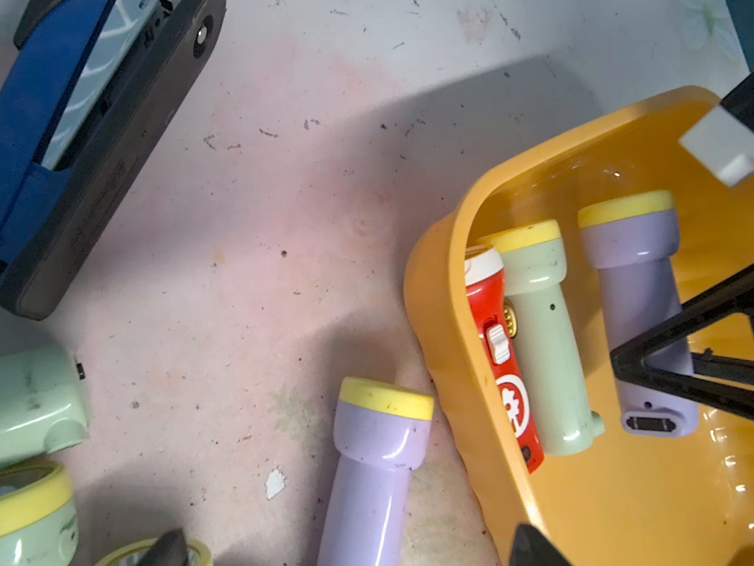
Operator: Which way, and how far, should the hand shift sideways to be centered on the red flashlight at (x=486, y=277)? Report lengths in millimeters.
Robot: The arm's lateral step to align the jaws with the red flashlight at (x=486, y=277) is 67 millimetres right.
Operator: How far do I need to slide sideways to line up with the blue-and-black stapler at (x=115, y=49)? Report lengths in millimeters.
Robot: To be in line with the blue-and-black stapler at (x=115, y=49), the fingertips should slide 97 millimetres left.
Operator: depth of the red flashlight at (x=486, y=277)
Report lengths in millimeters.
Robot: The red flashlight at (x=486, y=277) is at a depth of 219 millimetres.
Operator: tcp to the blue-and-black stapler at (x=115, y=49) along the approach axis, how far
Report lengths in millimeters.
Robot: Along the tool axis, the blue-and-black stapler at (x=115, y=49) sits beyond the tool tip by 145 millimetres.
